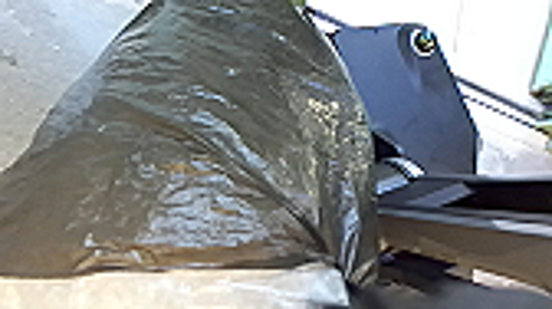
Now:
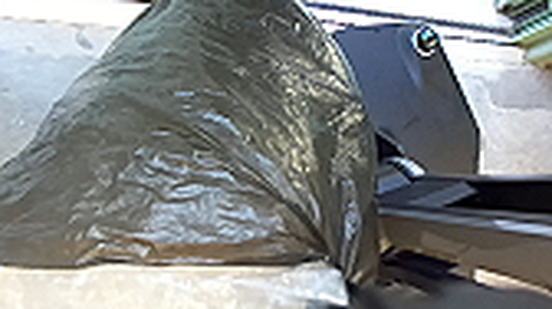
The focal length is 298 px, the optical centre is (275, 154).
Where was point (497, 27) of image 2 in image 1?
[527, 109]
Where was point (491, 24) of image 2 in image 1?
[520, 103]
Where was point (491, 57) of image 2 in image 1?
[513, 134]
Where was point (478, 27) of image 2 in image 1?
[508, 103]
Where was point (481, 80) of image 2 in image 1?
[499, 153]
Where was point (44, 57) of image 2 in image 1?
out of view
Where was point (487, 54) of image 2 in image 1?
[511, 130]
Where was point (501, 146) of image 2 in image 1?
hidden
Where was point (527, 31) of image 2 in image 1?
out of view
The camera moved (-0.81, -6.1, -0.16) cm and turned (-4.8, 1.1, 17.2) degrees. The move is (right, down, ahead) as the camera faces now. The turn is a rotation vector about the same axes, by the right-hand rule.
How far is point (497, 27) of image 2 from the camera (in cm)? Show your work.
Match in image 1: (527, 109)
Lens distortion: small
With the camera's turn undone = (527, 109) rotated by (4.8, -1.1, -17.2) degrees = (496, 11)
Disparity in y = 11 − 27 = -16 px
Pixels from centre = 11 − 154 = -143 px
Depth = (focal length × move down − pixels from centre × move ahead) / disparity = (298 × (-6.1) − (-143) × (-0.16)) / (-16) = (-1817.8 − 22.88) / (-16) = -1840.68 / (-16) = 115.0 cm
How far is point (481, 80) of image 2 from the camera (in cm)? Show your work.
Match in image 1: (499, 153)
Lens distortion: small
With the camera's turn undone = (499, 153) rotated by (4.8, -1.1, -17.2) degrees = (479, 63)
Disparity in y = 63 − 80 = -17 px
Pixels from centre = 63 − 154 = -91 px
Depth = (focal length × move down − pixels from centre × move ahead) / disparity = (298 × (-6.1) − (-91) × (-0.16)) / (-17) = (-1817.8 − 14.56) / (-17) = -1832.36 / (-17) = 107.8 cm
